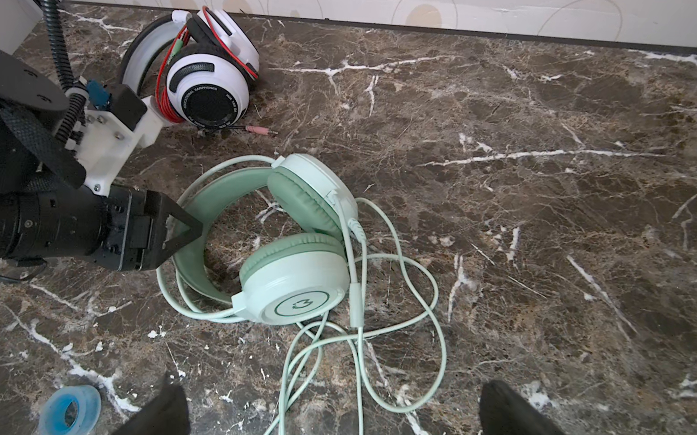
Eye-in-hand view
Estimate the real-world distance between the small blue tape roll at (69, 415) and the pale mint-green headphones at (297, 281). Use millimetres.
I'd say 304 millimetres.
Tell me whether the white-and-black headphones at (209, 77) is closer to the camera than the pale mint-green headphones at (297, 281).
No.
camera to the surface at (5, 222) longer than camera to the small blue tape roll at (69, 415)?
No.
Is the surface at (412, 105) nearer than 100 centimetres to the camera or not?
Yes.
